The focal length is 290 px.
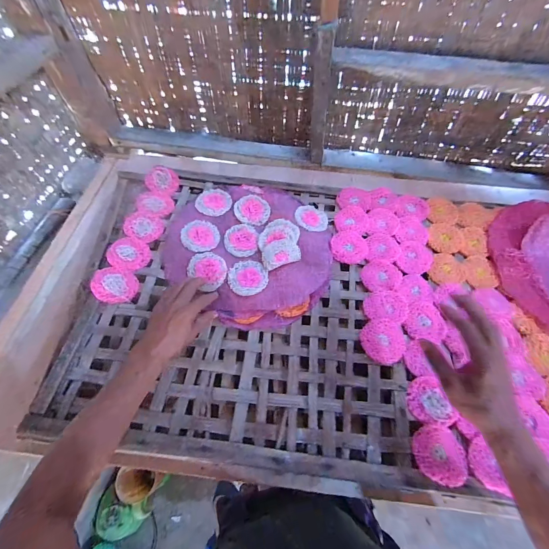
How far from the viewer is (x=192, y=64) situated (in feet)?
2.630

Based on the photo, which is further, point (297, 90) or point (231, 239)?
point (297, 90)

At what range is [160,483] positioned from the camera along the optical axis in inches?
41.43

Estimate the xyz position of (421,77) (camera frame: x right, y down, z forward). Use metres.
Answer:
(0.337, -0.451, 0.661)

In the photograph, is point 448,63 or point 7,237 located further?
point 7,237

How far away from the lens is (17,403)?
1.632 feet

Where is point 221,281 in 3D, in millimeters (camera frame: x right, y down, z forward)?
(-103, 13, 567)

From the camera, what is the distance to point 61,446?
0.342 m

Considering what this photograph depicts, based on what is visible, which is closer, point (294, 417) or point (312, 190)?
point (294, 417)

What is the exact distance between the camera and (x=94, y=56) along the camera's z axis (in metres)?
0.816

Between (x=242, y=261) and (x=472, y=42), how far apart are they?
79.2 cm

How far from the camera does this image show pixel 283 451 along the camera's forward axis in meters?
0.428

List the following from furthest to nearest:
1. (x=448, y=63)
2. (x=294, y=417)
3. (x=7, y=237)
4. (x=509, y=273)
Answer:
(x=7, y=237), (x=448, y=63), (x=509, y=273), (x=294, y=417)

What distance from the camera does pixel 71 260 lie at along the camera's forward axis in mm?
666

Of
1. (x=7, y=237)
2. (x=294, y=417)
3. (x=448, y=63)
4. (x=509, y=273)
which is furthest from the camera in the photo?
(x=7, y=237)

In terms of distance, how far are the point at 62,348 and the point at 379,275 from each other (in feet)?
1.937

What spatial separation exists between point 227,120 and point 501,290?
87.7cm

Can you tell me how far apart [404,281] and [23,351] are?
74.4cm

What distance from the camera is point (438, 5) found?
68.0cm

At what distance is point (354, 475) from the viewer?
41.5 centimetres

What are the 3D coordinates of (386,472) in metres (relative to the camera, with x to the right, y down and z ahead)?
(0.162, 0.285, 0.417)

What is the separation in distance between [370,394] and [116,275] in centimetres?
50.7

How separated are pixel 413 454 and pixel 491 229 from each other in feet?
1.642
